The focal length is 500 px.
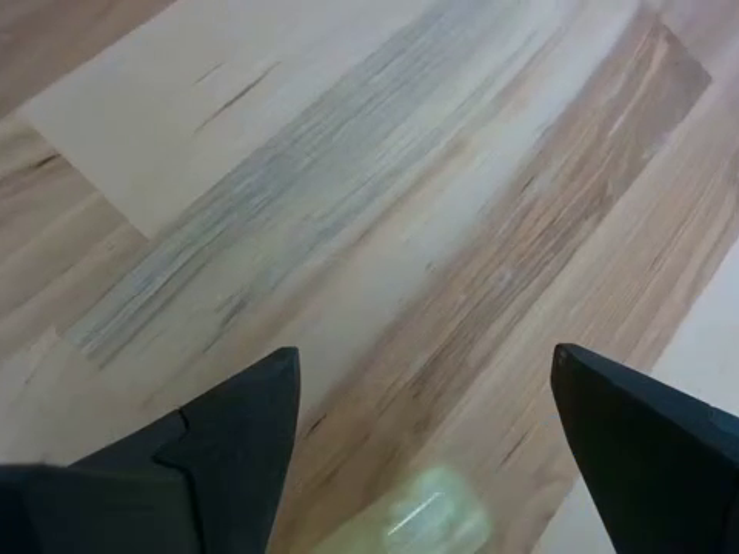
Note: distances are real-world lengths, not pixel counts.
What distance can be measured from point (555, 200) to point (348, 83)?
7.3 centimetres

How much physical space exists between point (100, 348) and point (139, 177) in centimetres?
4.3

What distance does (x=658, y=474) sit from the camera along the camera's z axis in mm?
71

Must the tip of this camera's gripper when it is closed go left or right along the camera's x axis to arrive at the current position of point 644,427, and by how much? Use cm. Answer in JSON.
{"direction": "right", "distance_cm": 2.9}

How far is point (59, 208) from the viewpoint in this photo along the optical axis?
0.393 ft

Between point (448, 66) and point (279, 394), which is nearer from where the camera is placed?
point (279, 394)

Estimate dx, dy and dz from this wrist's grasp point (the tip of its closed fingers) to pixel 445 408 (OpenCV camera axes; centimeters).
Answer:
(0.8, 1.6, 2.7)

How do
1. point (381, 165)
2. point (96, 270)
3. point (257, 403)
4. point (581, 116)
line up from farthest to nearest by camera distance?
point (581, 116) → point (381, 165) → point (96, 270) → point (257, 403)

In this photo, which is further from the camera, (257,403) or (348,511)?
(348,511)

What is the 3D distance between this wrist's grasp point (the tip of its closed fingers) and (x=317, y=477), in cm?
4.2

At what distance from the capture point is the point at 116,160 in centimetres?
12.5

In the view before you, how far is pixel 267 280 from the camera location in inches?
5.10

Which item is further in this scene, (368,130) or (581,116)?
(581,116)

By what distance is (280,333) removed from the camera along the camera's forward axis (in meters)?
0.128

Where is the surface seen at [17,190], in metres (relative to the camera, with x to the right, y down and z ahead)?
(-0.083, -0.020, 0.118)

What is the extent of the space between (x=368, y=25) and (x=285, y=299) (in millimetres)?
86

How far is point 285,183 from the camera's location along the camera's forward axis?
0.442ft

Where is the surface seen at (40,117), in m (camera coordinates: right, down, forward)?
(-0.080, -0.039, 0.122)

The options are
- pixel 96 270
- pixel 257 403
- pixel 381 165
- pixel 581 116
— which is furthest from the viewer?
pixel 581 116

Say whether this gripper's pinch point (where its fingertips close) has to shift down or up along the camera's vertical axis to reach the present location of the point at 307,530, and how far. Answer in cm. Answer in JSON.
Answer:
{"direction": "down", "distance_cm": 4.2}

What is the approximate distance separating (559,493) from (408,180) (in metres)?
0.100

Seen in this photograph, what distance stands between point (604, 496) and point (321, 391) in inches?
2.72

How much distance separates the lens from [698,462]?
6.3cm

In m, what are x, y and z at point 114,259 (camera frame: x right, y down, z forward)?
(-0.061, -0.004, 0.121)

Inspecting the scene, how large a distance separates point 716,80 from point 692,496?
17.9 cm

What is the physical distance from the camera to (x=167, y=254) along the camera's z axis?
0.408ft

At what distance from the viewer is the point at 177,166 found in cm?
12.8
